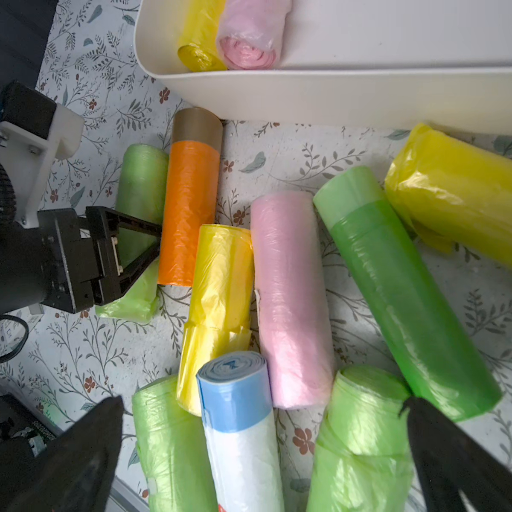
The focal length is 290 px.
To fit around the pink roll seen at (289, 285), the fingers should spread 1.8 inches.
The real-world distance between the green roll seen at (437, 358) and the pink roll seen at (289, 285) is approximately 3.6 inches.
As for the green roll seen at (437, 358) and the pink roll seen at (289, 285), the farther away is the pink roll.
